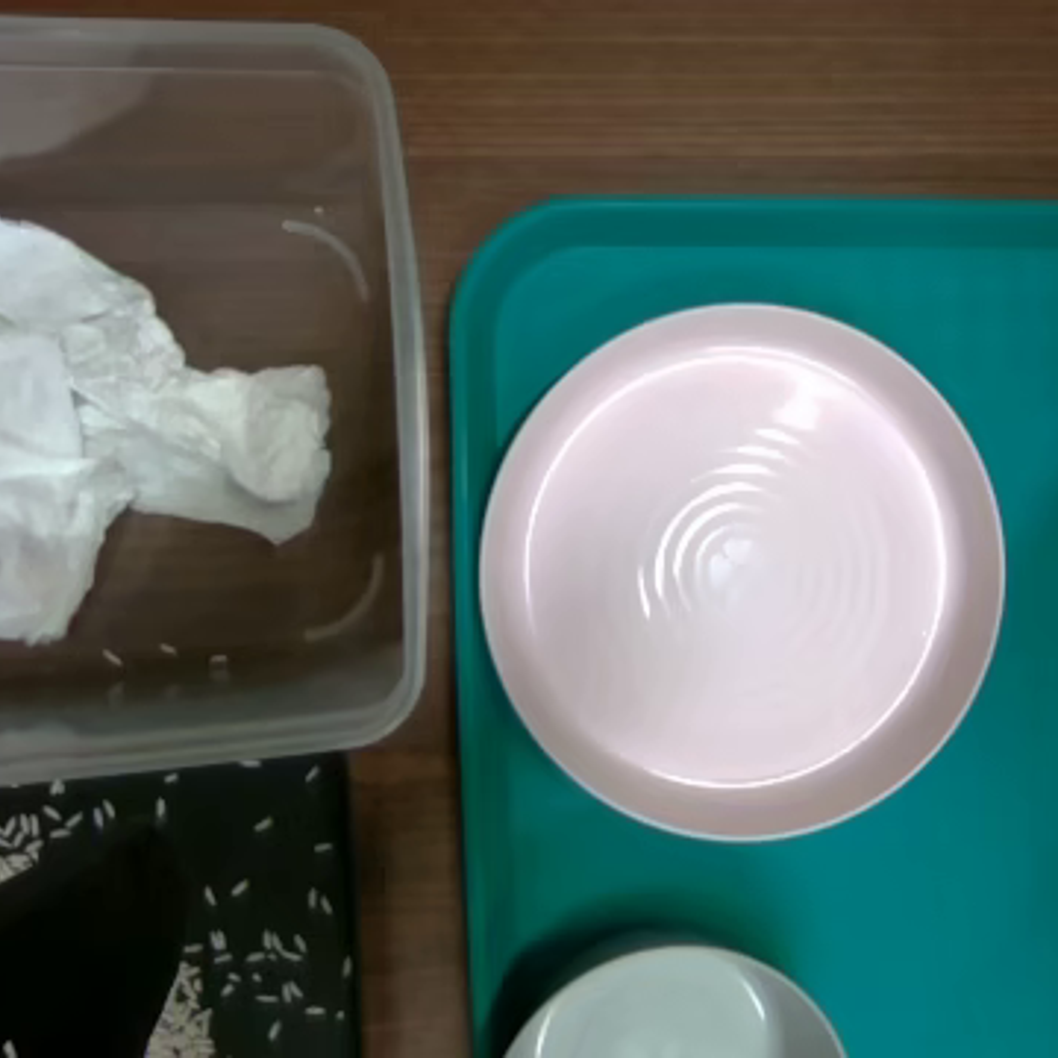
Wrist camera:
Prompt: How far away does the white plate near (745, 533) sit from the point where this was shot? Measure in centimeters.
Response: around 34.8 cm

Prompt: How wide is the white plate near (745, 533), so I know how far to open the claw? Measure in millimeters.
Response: around 185 mm

